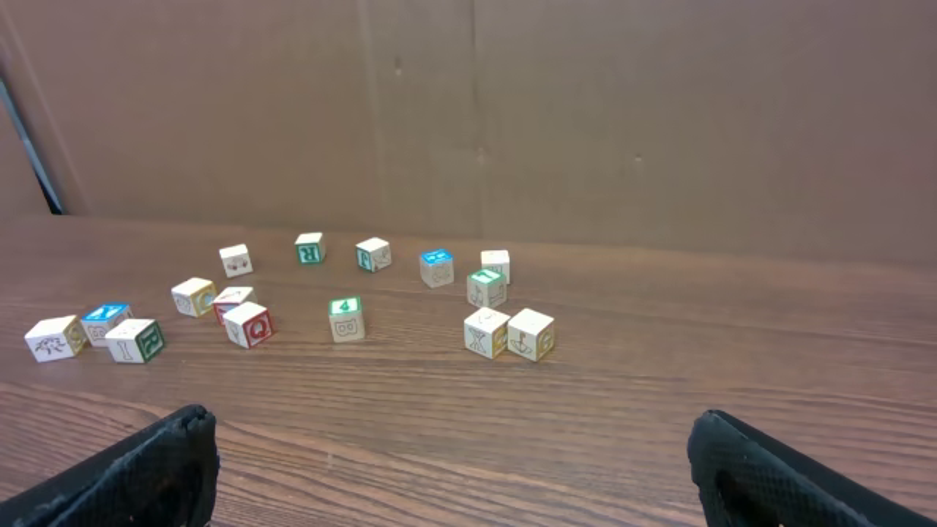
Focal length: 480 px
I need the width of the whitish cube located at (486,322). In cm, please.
approx. 3.7 centimetres
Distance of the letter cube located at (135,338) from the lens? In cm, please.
approx. 41.9 centimetres
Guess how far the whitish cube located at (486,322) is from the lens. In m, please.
approx. 0.407 metres
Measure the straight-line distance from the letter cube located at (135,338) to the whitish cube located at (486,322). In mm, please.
approx. 313 millimetres
